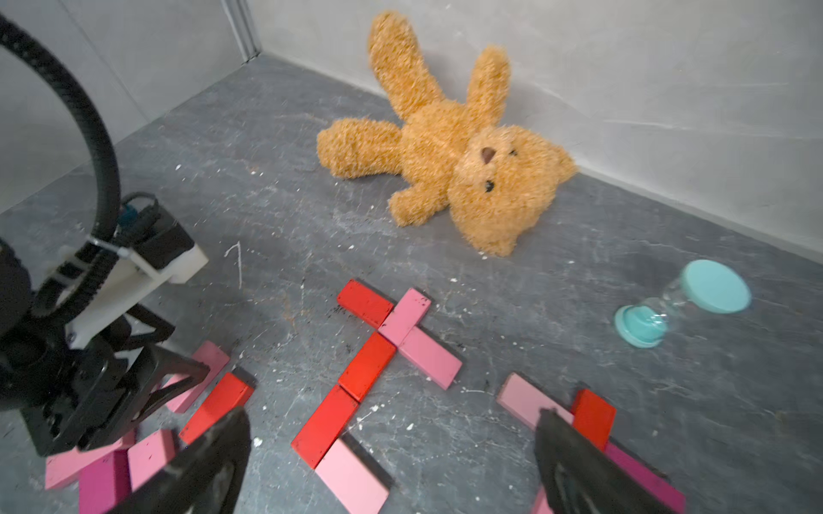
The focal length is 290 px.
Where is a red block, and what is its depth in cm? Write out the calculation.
Position in the image: (318, 434)
Opposite edges: (311, 416), (338, 436)
Size in pixels = √((338 − 311)² + (436 − 416)²) = 34 px
Physical size ≈ 3.0 cm
Depth = focal length × physical size ÷ size in pixels = 290 × 3.0 ÷ 34 = 25.6 cm
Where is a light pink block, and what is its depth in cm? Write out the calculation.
Position in the image: (435, 361)
Opposite edges: (405, 338), (454, 376)
Size in pixels = √((454 − 405)² + (376 − 338)²) = 62 px
Physical size ≈ 5.9 cm
Depth = focal length × physical size ÷ size in pixels = 290 × 5.9 ÷ 62 = 27.6 cm
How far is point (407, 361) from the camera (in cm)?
30.3
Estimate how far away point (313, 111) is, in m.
0.532
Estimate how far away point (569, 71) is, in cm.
39.4
